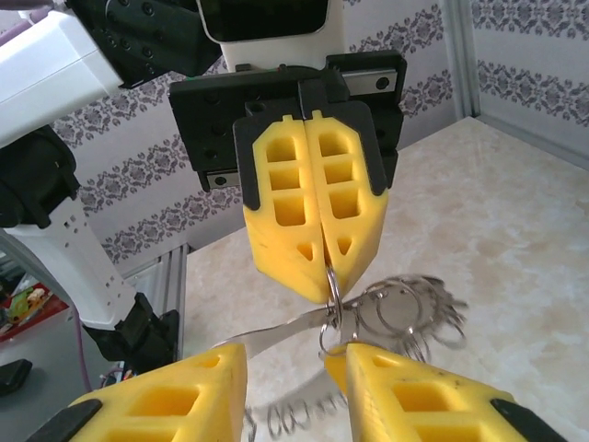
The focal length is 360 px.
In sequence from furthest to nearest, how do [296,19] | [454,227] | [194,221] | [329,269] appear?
[194,221] > [454,227] > [296,19] > [329,269]

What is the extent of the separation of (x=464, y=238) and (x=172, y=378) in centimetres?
55.2

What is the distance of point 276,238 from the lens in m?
0.119

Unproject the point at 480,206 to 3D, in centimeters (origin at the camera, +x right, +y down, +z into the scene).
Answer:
(30.1, -2.9, 58.3)

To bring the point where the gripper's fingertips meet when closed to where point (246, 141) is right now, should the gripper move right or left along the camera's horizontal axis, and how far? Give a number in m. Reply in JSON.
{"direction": "left", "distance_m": 0.018}

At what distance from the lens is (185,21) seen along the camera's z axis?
7.59 inches

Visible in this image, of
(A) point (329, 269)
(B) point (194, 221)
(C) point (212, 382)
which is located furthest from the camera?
(B) point (194, 221)

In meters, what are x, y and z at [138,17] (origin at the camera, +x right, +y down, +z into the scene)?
(-0.086, -0.114, 0.196)

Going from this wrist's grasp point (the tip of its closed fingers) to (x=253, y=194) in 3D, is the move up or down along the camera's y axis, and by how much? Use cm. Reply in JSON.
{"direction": "up", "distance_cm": 4.6}

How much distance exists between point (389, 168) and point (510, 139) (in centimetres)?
63.3

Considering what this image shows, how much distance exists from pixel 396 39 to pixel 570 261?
1.709 ft

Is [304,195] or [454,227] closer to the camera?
[304,195]

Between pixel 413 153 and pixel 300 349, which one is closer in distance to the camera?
pixel 300 349

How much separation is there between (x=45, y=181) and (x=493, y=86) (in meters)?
0.793

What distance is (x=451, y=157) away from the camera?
71.0 cm

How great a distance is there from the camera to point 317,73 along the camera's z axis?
15.0cm

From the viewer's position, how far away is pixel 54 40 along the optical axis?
226mm

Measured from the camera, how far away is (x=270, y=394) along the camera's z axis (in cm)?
47.9

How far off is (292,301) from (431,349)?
230 mm

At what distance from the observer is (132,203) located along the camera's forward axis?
787 millimetres

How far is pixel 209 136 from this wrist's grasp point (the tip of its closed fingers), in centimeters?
10.6

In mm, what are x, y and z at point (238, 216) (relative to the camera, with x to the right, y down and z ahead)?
(-132, -19, 861)

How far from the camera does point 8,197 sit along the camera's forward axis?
0.331 metres

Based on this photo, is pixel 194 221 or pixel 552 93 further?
pixel 194 221

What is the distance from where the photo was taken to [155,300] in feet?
2.430

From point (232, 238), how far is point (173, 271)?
14.9cm

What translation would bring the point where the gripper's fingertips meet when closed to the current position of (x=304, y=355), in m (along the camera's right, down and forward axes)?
(0.013, 0.147, 0.411)
